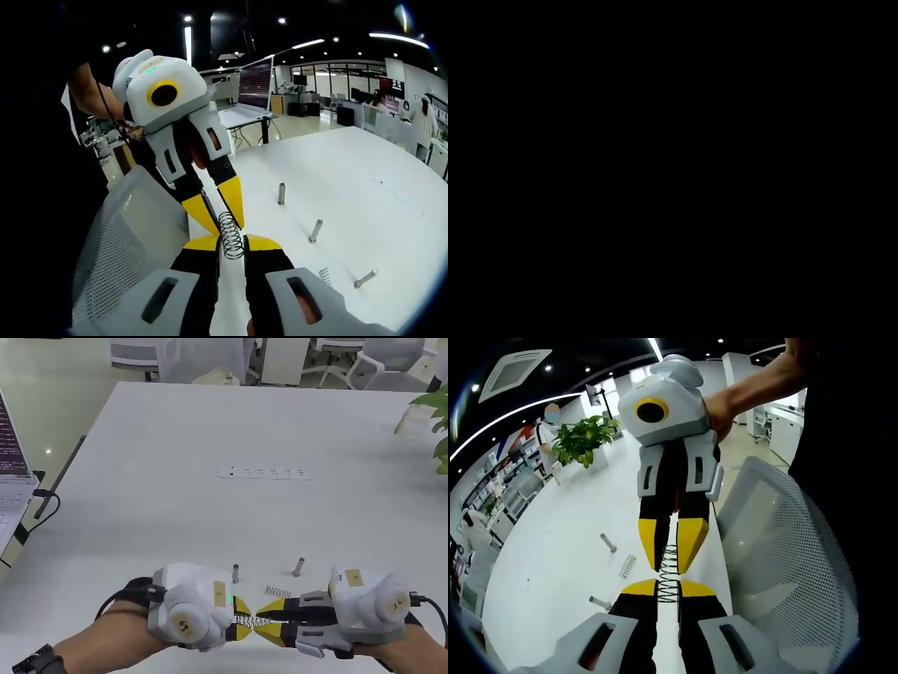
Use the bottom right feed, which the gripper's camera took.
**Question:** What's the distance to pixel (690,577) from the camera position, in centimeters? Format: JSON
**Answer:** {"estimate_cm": 25.2}

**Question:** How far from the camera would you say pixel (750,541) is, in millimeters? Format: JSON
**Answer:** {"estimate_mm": 267}

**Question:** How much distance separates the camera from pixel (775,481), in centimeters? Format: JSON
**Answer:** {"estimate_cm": 19.1}

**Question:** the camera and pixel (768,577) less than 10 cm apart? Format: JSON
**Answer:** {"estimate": false}

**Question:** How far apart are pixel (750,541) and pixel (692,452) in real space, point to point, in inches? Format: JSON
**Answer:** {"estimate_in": 9.1}

